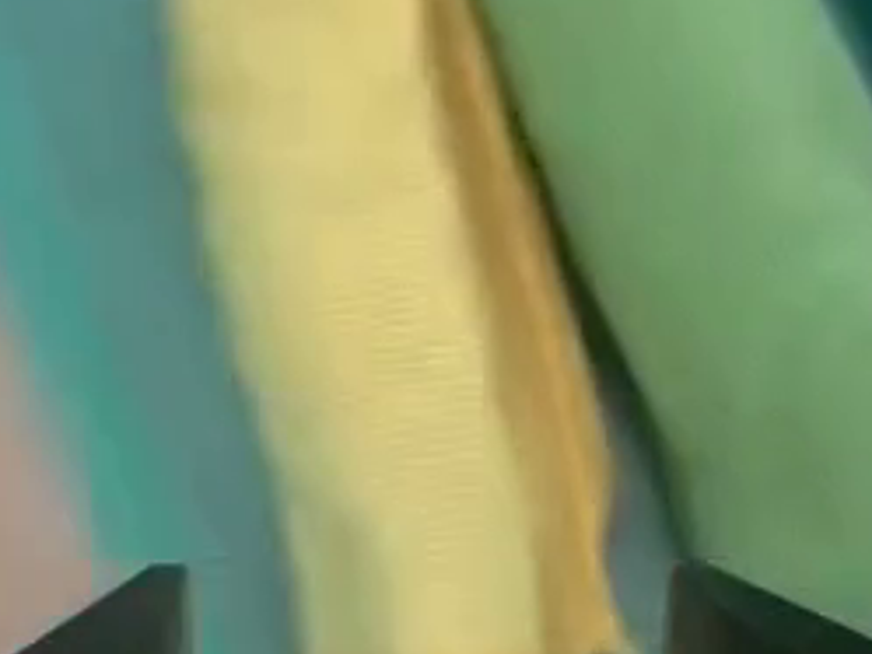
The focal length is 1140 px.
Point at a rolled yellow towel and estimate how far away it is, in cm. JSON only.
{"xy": [390, 302], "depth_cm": 19.3}
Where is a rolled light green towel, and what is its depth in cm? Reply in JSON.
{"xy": [733, 194], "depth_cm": 19.2}
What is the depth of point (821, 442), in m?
0.187
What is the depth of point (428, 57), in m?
0.200
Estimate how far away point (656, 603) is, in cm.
22.5
